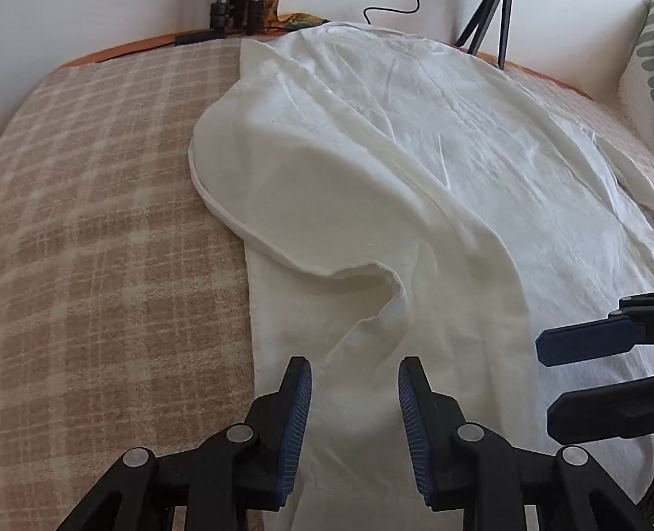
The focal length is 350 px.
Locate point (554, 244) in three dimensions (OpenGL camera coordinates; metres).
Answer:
(0.157, 0.016, -0.205)

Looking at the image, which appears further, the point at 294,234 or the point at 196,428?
the point at 294,234

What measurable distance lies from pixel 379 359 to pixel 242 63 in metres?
0.300

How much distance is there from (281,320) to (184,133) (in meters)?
0.172

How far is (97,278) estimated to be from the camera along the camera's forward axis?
0.509ft

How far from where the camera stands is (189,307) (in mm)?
153

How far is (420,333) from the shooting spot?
13.9 cm

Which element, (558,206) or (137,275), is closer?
(137,275)

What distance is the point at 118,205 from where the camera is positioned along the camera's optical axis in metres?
0.184

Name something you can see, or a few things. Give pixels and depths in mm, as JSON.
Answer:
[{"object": "beige checked cover", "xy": [76, 239], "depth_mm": 167}, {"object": "white long-sleeved shirt", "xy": [419, 195], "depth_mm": 157}]

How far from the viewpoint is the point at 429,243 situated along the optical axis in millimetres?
150

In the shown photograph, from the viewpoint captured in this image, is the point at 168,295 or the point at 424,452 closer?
the point at 424,452

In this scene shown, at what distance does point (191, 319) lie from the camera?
14.9cm

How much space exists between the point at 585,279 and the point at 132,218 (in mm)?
291

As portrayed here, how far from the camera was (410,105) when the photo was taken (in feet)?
0.931

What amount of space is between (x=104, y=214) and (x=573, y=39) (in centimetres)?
91.4

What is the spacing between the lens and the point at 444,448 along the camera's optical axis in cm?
6.8

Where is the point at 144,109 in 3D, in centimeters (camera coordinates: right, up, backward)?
(-16.0, 13.4, -25.0)
